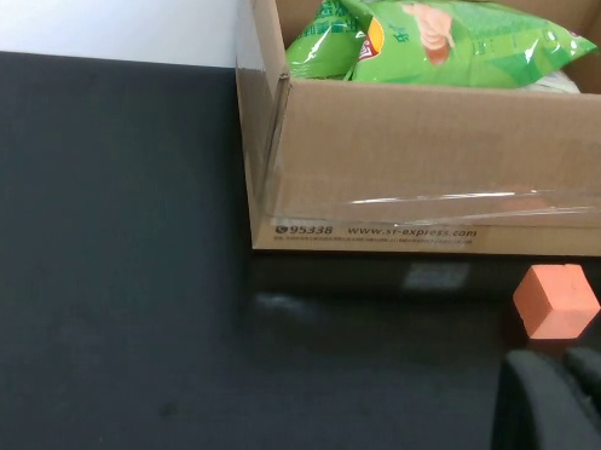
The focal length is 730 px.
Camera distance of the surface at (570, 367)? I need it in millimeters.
It's roughly 107 mm from the lens.

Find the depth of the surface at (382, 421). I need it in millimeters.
The depth is 444 mm.

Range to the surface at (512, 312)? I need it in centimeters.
It's about 52.3 cm away.

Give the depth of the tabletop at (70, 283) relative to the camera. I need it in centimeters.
Approximately 47.2 cm.

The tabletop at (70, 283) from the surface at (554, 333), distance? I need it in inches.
Estimated: 13.0 in.

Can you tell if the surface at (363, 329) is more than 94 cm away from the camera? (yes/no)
no

